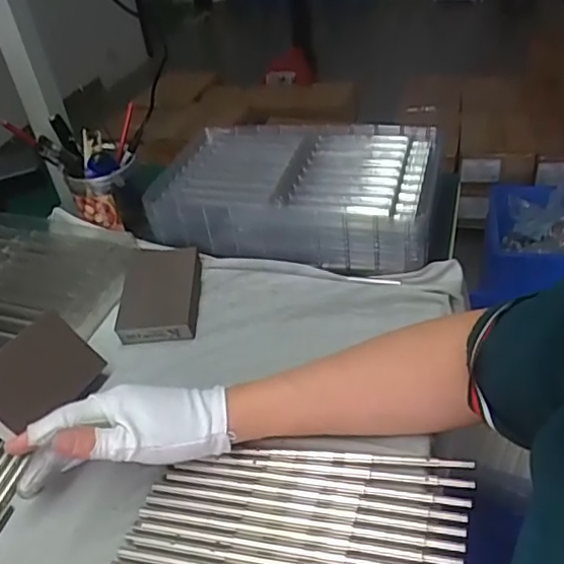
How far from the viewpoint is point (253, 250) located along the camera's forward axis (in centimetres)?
60.6

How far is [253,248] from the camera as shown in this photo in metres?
0.605

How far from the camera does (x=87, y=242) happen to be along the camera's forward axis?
62.7 cm

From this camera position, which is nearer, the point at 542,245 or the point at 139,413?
the point at 139,413

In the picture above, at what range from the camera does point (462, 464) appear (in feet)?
1.340

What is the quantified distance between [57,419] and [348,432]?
0.664ft

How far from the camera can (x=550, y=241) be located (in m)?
1.433

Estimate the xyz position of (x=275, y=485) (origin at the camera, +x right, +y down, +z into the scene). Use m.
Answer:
(-0.005, 0.141, 0.416)

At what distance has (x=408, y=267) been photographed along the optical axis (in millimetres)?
556

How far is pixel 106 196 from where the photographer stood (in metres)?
0.630

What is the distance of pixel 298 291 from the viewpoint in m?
0.562

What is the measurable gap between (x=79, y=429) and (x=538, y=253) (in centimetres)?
120.6

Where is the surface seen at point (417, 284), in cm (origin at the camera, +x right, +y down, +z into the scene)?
(12.5, 0.2, 55.2)

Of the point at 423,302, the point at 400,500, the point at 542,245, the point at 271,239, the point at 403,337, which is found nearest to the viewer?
the point at 400,500

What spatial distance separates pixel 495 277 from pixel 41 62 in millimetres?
1082

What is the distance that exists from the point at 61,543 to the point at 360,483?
0.208 meters

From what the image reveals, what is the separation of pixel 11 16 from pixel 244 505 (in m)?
0.496

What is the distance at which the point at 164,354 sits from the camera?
21.33 inches

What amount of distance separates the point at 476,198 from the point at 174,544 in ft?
4.814

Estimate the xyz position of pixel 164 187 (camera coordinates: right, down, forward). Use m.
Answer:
(-0.124, -0.100, 0.633)

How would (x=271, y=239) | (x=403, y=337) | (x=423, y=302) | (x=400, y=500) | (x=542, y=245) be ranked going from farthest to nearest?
(x=542, y=245)
(x=271, y=239)
(x=423, y=302)
(x=403, y=337)
(x=400, y=500)

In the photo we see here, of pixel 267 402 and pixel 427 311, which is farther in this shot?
pixel 427 311

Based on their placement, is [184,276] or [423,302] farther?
[184,276]
